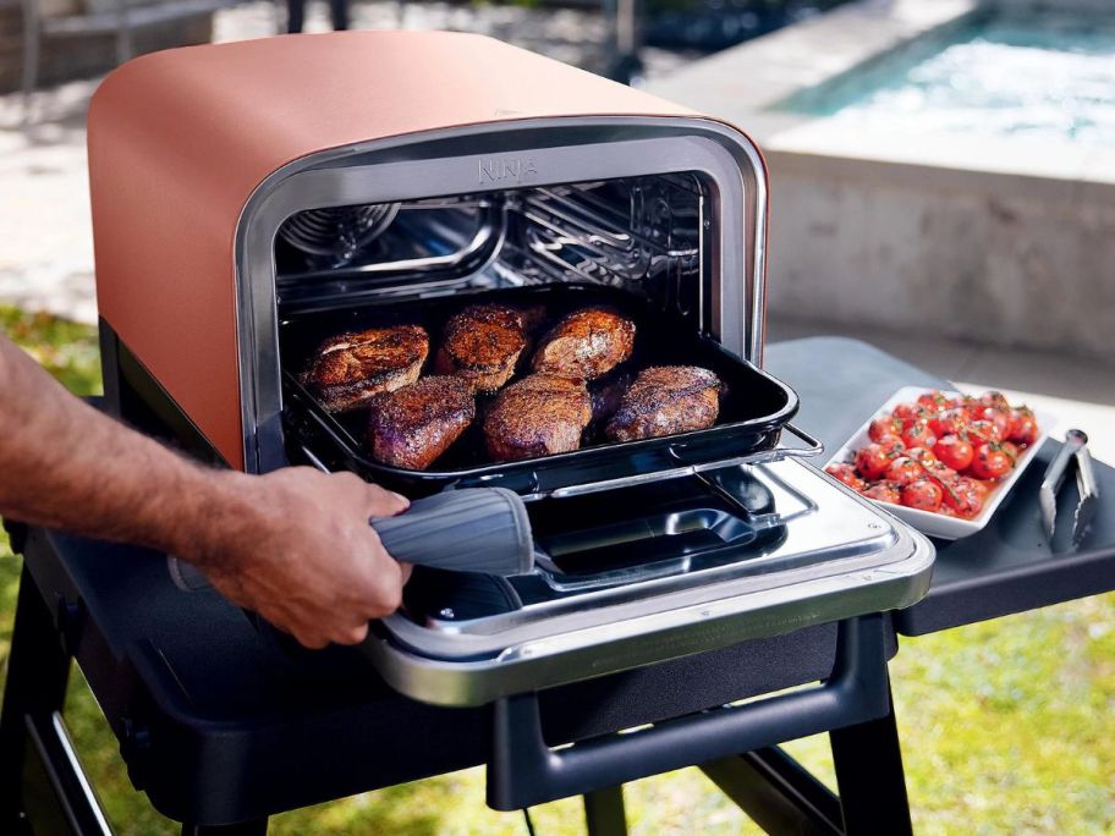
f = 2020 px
Prompt: Give me the depth of the seared meat piece located at (367,364). (in cm) Leave out the unit.
Response: 160

Prompt: Estimate how far from the lens the white ceramic dish is. (in cm) Leave out the unit.
Response: 160

Prompt: Estimate depth: the metal roasting pan. (in cm) Leave out the unit.
Response: 140

Prompt: Estimate the distance from the camera to the metal tongs. (in cm) Leave out the unit.
Response: 167

Prompt: Distance between the spot at pixel (312,603) and the metal roasting pan located at (559,471) please
(in cm) Leave out the unit.
Response: 20

Prompt: Tell me if the spot at pixel (525,663) is nearer to the camera than 90 cm. Return a boolean.
Response: false

Prompt: In three-dimensional space, how far apart are the seared meat piece located at (367,364) and the white ceramic dish located at (933,518) (cm)? Leave out the unit.
Response: 46

